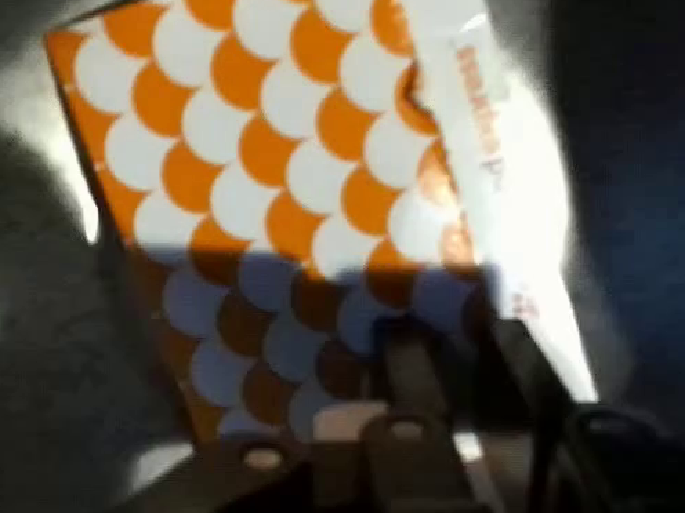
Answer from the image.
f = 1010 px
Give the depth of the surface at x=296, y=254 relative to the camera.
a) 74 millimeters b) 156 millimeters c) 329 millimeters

b

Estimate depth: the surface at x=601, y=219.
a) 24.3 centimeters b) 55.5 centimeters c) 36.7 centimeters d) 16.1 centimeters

d

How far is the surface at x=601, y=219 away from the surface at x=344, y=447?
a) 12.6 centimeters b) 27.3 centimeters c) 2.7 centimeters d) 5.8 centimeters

d

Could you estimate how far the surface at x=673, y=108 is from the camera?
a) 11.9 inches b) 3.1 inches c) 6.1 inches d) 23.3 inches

c

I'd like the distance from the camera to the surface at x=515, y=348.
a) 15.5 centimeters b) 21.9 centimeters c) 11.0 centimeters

a

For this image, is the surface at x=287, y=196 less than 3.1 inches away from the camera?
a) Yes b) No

b

